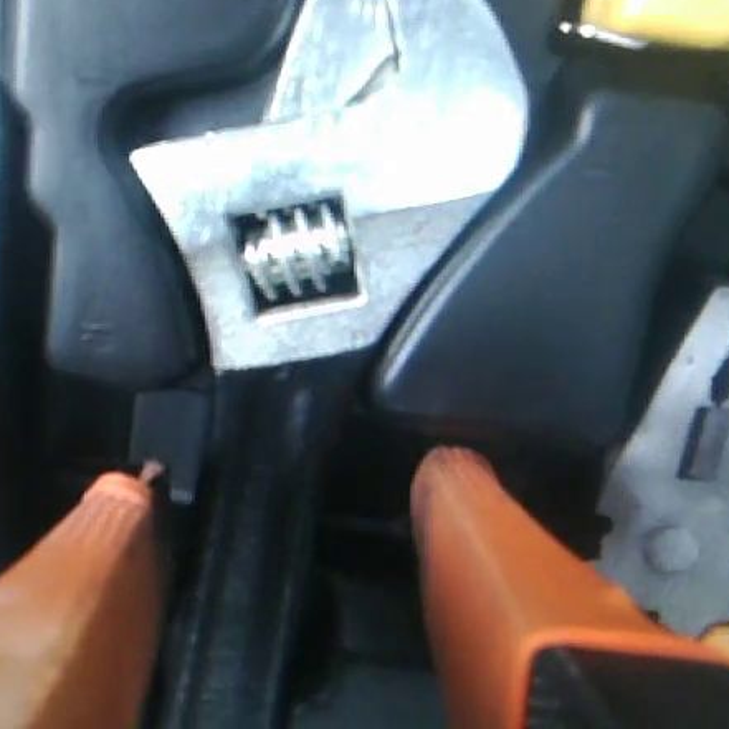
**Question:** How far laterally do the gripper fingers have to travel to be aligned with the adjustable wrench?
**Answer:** right 4 mm

